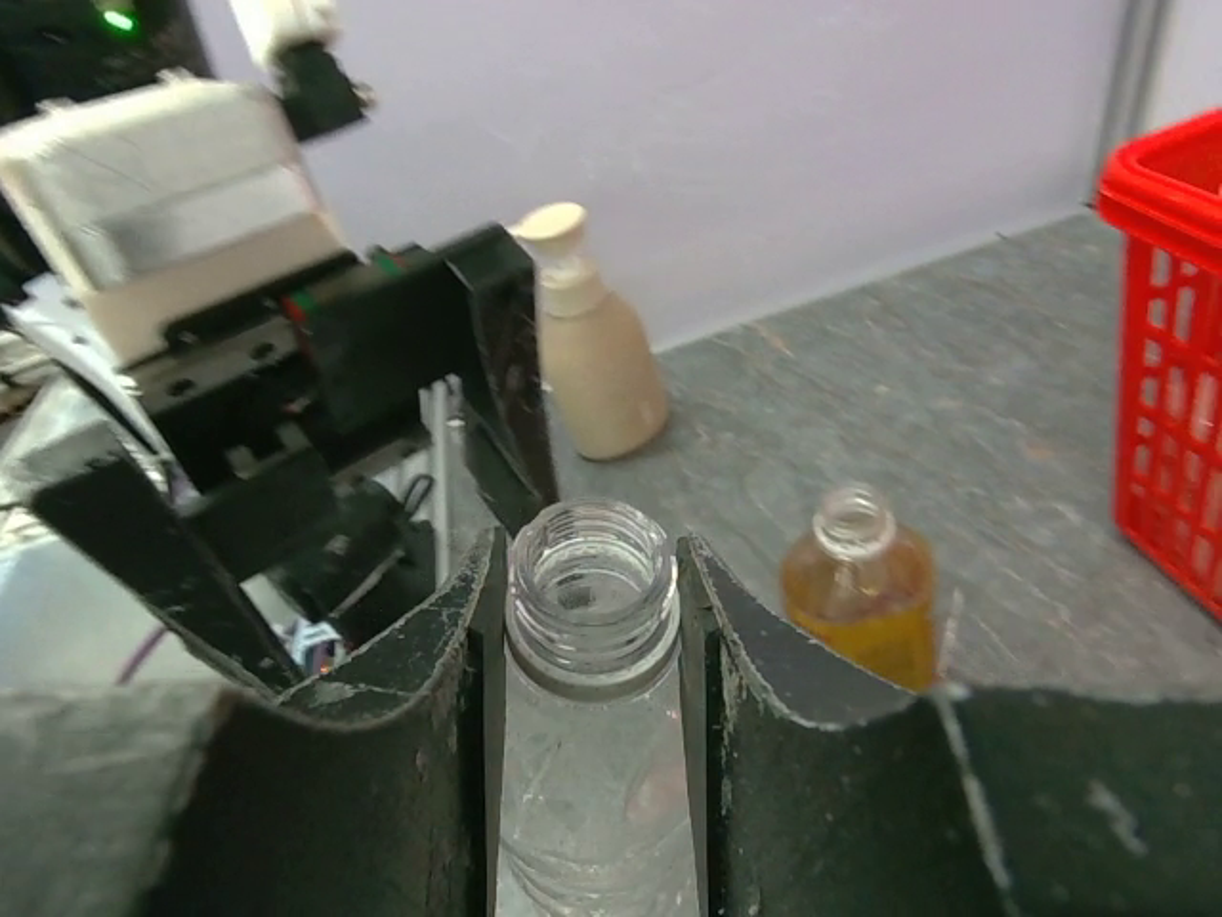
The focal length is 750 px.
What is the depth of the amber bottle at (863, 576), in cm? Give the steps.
Real size ~ 6.5 cm
Edges: (803, 536), (932, 621)
Apparent size = sqrt((932 - 803)**2 + (621 - 536)**2) = 154 px
Depth = focal length * real size / apparent size = 750 * 6.5 / 154 = 31.7 cm
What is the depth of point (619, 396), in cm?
58.9
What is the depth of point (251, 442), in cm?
20.1
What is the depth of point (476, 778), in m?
0.096
